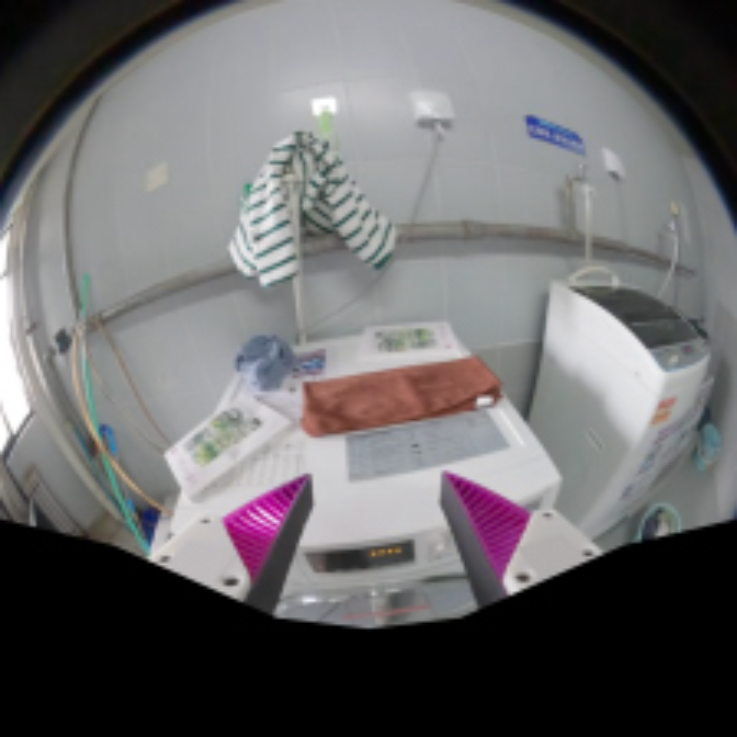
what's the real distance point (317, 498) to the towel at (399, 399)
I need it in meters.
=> About 0.226 m.
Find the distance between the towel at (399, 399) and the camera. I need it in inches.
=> About 19.8 in.
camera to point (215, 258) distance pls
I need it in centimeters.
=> About 68.5 cm.
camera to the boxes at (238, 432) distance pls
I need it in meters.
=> About 0.488 m.
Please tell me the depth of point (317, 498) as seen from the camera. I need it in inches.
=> About 14.2 in.
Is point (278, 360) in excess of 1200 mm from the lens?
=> No.
